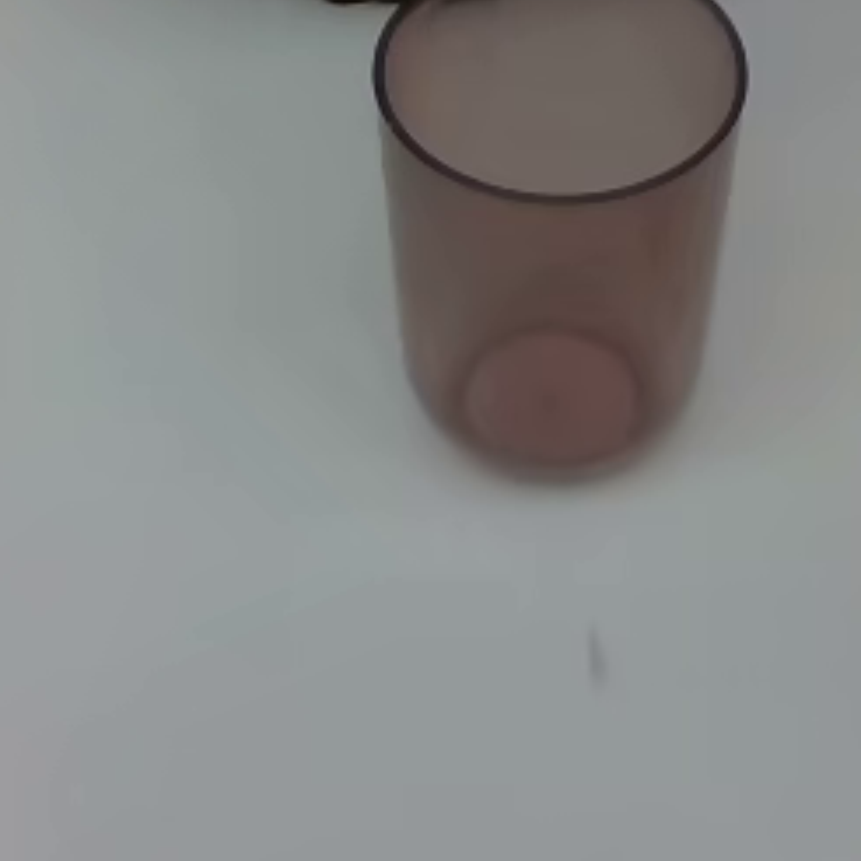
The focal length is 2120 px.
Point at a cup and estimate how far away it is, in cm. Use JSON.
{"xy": [561, 89], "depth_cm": 42.8}
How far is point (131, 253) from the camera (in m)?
0.504
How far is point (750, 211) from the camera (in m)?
0.505
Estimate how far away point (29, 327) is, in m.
0.490
